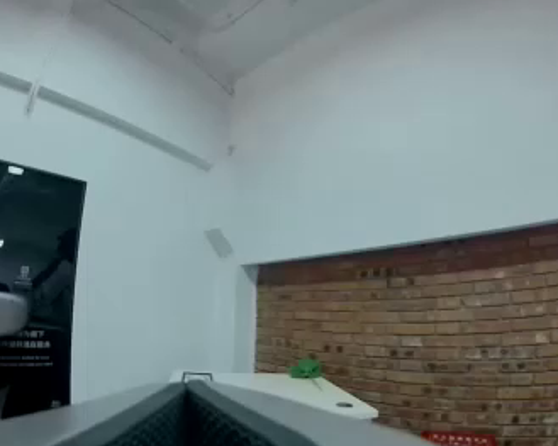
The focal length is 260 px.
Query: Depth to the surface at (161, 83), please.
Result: 62.1 inches.
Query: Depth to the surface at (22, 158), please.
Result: 30.2 inches.
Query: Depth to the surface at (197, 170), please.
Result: 70.0 inches.
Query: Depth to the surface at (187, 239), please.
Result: 61.2 inches.
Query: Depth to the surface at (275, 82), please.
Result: 78.1 inches.
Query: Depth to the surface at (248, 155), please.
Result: 76.3 inches.
